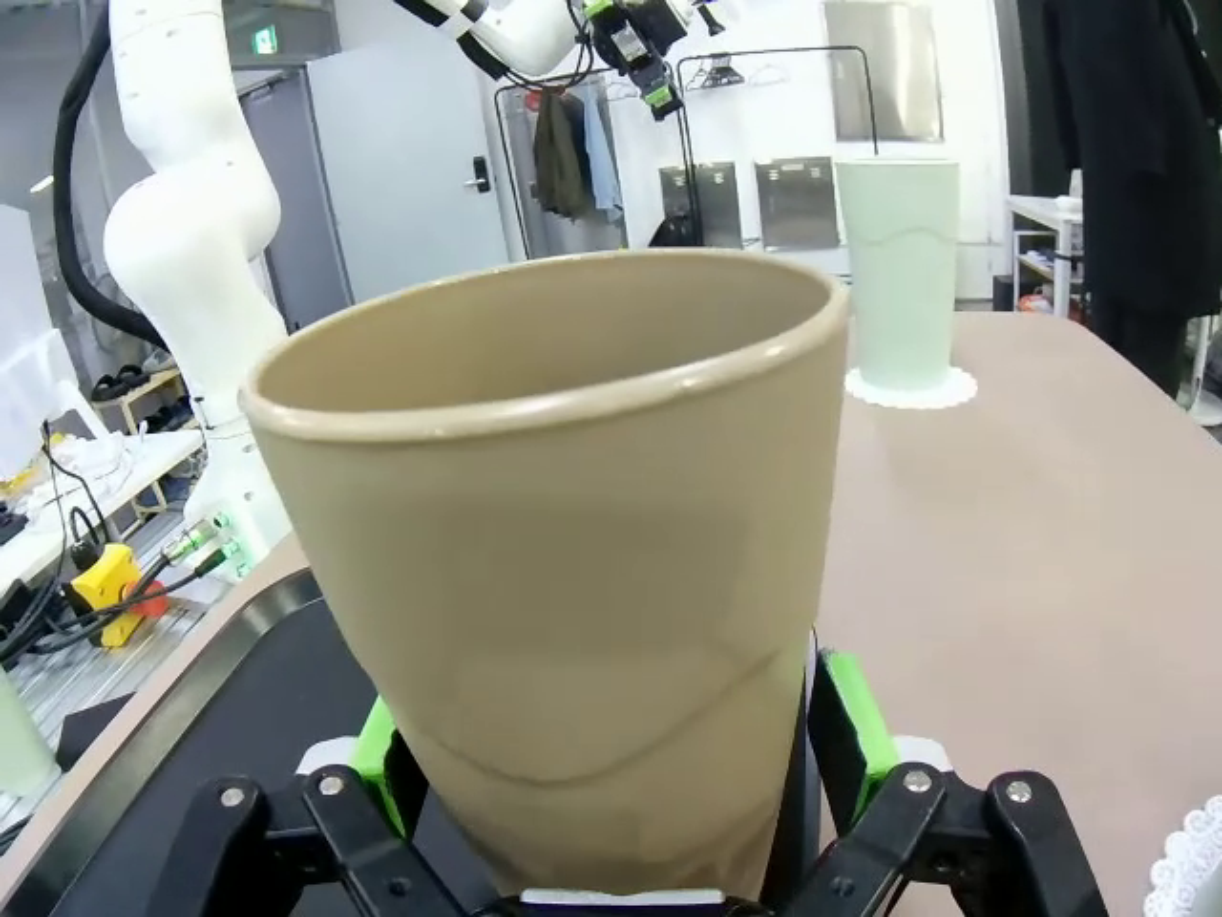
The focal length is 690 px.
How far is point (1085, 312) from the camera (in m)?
2.137
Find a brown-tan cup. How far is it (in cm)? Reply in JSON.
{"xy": [554, 469], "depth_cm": 6.0}
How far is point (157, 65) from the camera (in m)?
0.407
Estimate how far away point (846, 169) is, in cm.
39.4
